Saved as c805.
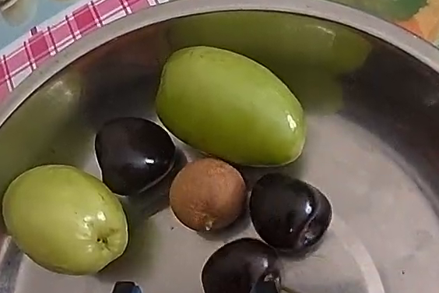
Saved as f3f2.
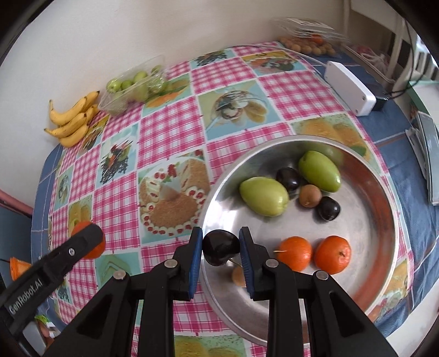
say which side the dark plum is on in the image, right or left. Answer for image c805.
Right
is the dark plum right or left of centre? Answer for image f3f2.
Right
